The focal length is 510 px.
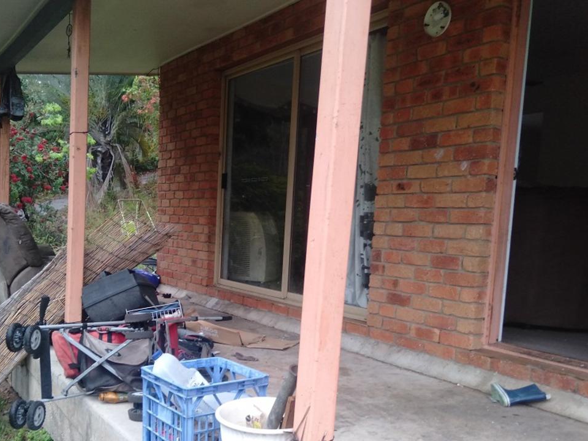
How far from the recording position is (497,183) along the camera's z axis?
2.96 m

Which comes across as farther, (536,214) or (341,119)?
(536,214)

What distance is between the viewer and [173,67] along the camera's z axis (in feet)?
19.1

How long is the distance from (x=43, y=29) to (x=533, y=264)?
15.1 feet

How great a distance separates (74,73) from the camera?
134 inches

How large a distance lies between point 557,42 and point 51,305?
16.6 feet

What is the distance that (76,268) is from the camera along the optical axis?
11.3ft

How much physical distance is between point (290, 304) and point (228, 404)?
249cm

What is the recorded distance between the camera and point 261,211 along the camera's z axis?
487 cm

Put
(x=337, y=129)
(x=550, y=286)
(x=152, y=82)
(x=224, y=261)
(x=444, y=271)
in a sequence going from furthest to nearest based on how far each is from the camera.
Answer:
(x=152, y=82)
(x=224, y=261)
(x=550, y=286)
(x=444, y=271)
(x=337, y=129)

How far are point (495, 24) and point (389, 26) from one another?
79cm

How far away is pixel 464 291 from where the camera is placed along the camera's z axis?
3.00 metres

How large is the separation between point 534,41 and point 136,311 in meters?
4.33

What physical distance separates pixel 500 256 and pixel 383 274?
76 cm

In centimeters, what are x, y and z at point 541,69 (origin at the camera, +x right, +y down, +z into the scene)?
(282, -173, 610)

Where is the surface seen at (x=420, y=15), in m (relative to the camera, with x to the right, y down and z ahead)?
(0.79, -1.30, 3.31)

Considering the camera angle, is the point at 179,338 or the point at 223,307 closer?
the point at 179,338

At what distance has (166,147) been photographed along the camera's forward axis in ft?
19.4

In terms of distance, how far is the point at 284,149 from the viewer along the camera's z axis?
15.2 feet

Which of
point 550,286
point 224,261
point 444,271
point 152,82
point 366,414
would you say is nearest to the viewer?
point 366,414

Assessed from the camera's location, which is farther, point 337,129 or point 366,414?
point 366,414

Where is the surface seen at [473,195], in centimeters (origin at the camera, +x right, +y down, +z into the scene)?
(101, -14, 298)

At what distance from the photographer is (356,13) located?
5.32 ft
